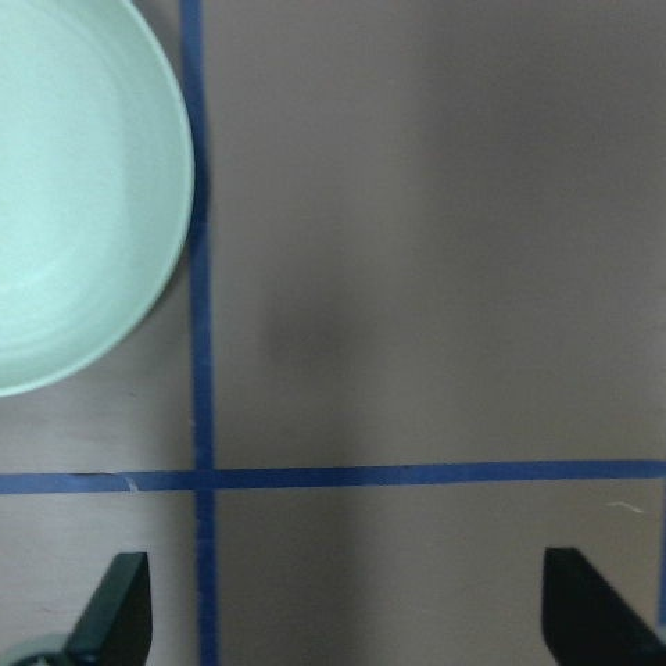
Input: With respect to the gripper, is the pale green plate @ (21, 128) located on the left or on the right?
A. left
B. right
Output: A
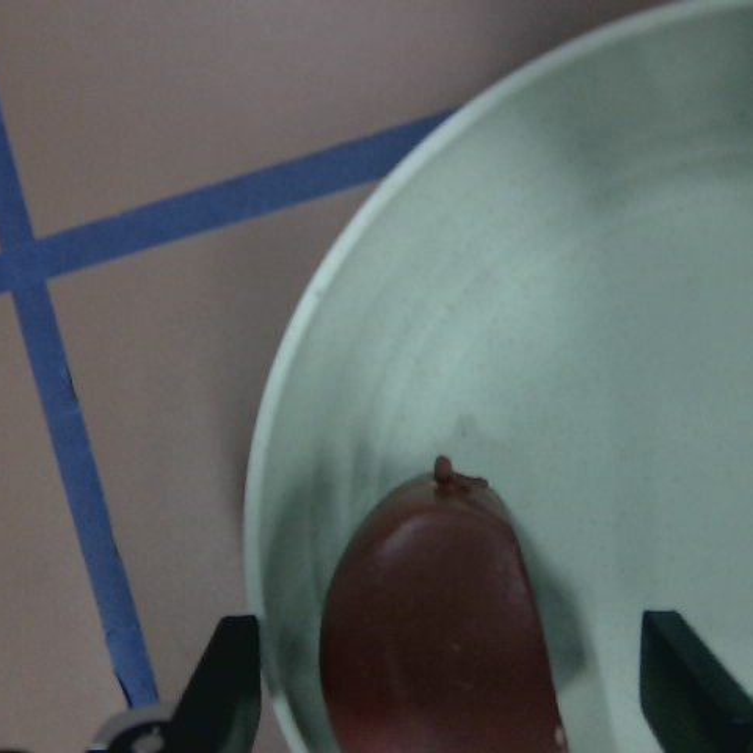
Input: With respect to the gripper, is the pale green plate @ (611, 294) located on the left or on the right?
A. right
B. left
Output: A
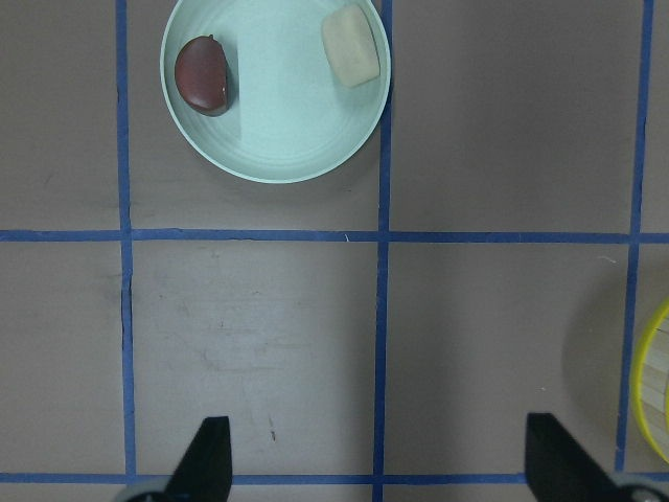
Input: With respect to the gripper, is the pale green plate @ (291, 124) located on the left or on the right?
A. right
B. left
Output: B
